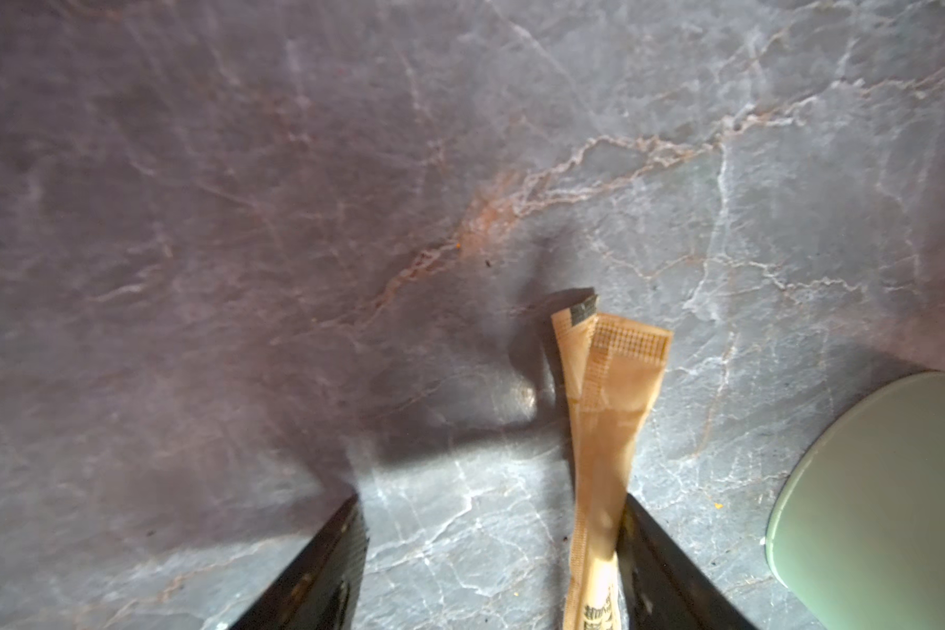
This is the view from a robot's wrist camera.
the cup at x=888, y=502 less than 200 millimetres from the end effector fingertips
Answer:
yes
